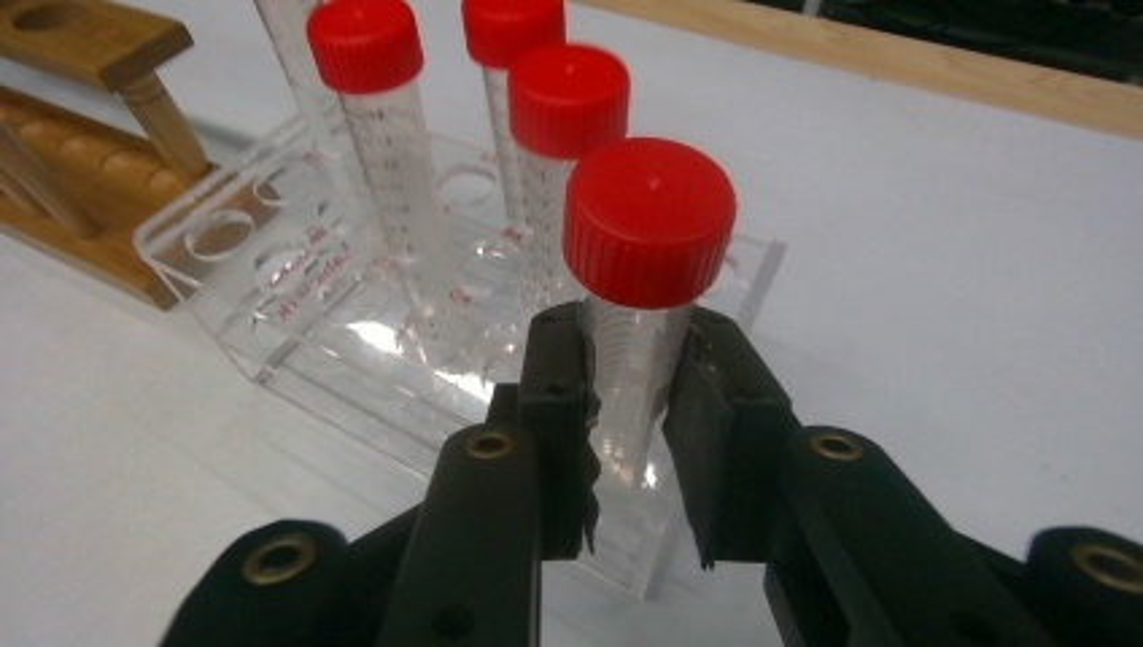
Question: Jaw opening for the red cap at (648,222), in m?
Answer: 0.015 metres

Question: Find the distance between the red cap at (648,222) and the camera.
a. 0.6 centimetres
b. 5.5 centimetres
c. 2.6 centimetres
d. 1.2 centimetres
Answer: b

